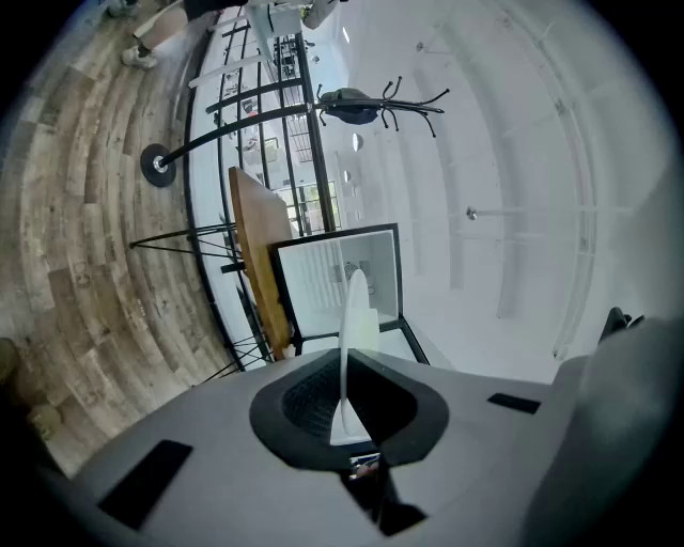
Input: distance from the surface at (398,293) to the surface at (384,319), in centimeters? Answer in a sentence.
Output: The distance of the surface at (398,293) from the surface at (384,319) is about 15.3 centimeters.
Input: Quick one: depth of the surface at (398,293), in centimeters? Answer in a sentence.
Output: The estimated depth of the surface at (398,293) from the camera is 76.3 centimeters.
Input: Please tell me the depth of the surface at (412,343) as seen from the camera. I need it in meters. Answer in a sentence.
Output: The surface at (412,343) lies at roughly 0.654 meters from the camera.
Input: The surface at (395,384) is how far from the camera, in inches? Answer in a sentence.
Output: From the lens, the surface at (395,384) is about 2.4 inches away.
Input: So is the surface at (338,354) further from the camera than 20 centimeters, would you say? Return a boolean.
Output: false
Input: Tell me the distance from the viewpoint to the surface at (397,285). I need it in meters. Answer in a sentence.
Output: The z-distance from the camera to the surface at (397,285) is 0.753 meters.
